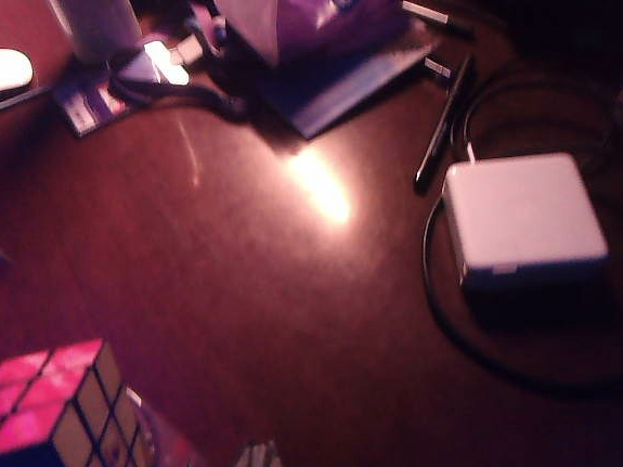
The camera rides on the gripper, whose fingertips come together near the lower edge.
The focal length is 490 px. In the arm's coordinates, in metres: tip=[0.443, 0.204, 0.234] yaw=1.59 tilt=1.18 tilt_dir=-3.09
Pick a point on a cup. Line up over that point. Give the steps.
Cup: at (100, 27)
Spot straight below the gripper: below the picture
Gap right in the picture ≈ -0.182 m
Gap up in the picture ≈ 0.376 m
Picture right, in the arm's axes = (cos(yaw), sin(yaw)) = (cos(1.59), sin(1.59)) = (-0.019, 1.000)
Picture up, in the arm's axes = (-sin(yaw), cos(yaw)) = (-1.000, -0.019)
Move = gap right × picture right + gap up × picture up = -0.182 × (-0.019, 1.000) + 0.376 × (-1.000, -0.019) = (-0.373, -0.189) m
New position = tip + move = (0.443, 0.204) + (-0.373, -0.189) = (0.070, 0.015) m
Distance to move = √((-0.373)² + (-0.189)²) = 0.418 m
Lined up before moving (within 0.02 m)? 0.418 ≥ 0.02, so no
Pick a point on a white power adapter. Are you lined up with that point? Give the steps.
White power adapter: at (523, 226)
Spot straight below the gripper: below the picture
Gap right in the picture ≈ 0.123 m
Gap up in the picture ≈ 0.161 m
Picture right, in the arm's axes = (cos(yaw), sin(yaw)) = (cos(1.59), sin(1.59)) = (-0.019, 1.000)
Picture up, in the arm's axes = (-sin(yaw), cos(yaw)) = (-1.000, -0.019)
Move = gap right × picture right + gap up × picture up = 0.123 × (-0.019, 1.000) + 0.161 × (-1.000, -0.019) = (-0.163, 0.120) m
New position = tip + move = (0.443, 0.204) + (-0.163, 0.120) = (0.280, 0.324) m
Distance to move = √((-0.163)² + 0.120²) = 0.202 m
Lined up (within 0.02 m)? 0.202 ≥ 0.02, so no
